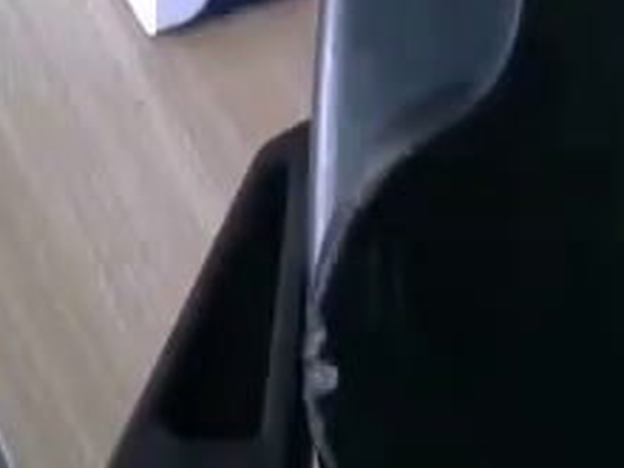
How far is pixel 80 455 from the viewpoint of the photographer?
1.317ft

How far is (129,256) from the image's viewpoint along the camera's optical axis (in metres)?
0.450

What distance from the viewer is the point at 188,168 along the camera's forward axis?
18.80 inches

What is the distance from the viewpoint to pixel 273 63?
0.518 meters

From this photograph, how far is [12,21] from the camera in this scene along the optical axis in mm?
516

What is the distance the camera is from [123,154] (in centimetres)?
47.8

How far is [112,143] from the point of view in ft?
1.580

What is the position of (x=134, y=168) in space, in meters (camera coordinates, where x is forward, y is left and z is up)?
(0.475, 0.088, 0.034)

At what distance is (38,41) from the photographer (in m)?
0.511

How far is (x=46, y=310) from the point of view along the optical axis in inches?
17.02

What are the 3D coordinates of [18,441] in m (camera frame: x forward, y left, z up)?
(0.402, 0.122, -0.087)
